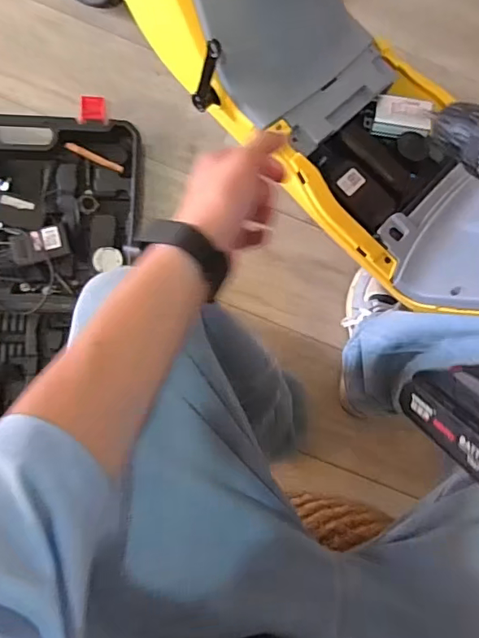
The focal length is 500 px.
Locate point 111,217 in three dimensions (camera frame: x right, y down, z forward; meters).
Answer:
(-0.224, -0.179, 0.890)

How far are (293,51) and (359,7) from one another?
1.579 feet

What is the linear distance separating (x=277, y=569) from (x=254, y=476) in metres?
0.07

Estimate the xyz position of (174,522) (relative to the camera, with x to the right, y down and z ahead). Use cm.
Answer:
(-4.7, 15.2, 37.4)

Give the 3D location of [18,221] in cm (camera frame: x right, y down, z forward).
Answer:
(-38.4, -17.0, 88.7)

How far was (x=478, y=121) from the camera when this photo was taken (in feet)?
1.04

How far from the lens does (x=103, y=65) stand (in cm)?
91.2

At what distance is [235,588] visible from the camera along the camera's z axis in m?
0.38

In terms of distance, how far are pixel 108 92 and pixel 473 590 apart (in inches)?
36.62

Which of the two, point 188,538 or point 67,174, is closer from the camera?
point 188,538

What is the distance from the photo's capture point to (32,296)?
87.3cm

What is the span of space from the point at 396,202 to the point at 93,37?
0.64 meters

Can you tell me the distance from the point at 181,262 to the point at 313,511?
406 mm

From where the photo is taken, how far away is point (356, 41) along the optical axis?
679 mm

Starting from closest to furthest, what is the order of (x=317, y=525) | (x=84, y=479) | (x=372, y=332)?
1. (x=84, y=479)
2. (x=317, y=525)
3. (x=372, y=332)

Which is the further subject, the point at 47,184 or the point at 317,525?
the point at 47,184

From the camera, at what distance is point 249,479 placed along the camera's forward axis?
406 millimetres

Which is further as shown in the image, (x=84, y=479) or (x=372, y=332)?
(x=372, y=332)

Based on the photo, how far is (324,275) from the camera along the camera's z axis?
3.027 feet

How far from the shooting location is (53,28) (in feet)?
3.03

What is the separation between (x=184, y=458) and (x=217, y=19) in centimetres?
49.8

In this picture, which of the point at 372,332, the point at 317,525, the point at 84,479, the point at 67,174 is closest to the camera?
the point at 84,479

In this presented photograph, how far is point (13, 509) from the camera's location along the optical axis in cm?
26.3
